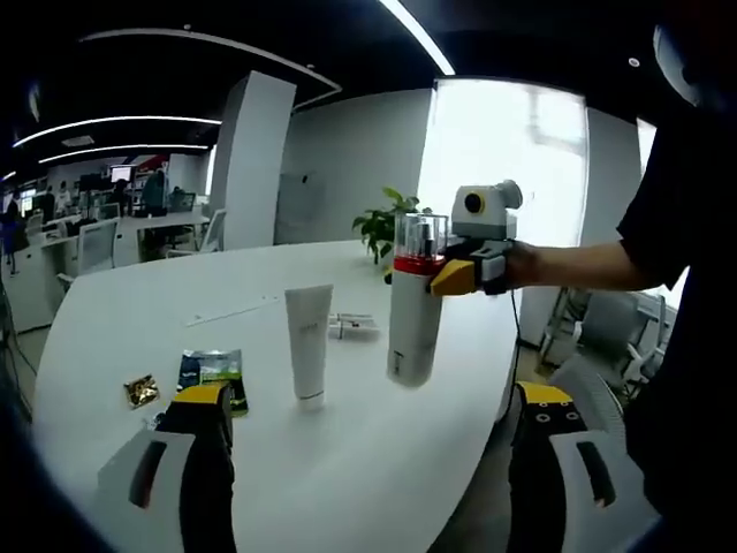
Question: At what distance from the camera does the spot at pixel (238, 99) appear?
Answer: 204.5 centimetres

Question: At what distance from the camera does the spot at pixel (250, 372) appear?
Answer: 34.4 centimetres

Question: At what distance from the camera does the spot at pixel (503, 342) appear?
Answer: 56.9 centimetres

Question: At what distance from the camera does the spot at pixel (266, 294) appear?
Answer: 64.1 centimetres

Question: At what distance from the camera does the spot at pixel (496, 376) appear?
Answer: 42.7 centimetres

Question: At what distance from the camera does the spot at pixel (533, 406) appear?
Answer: 7.4 centimetres

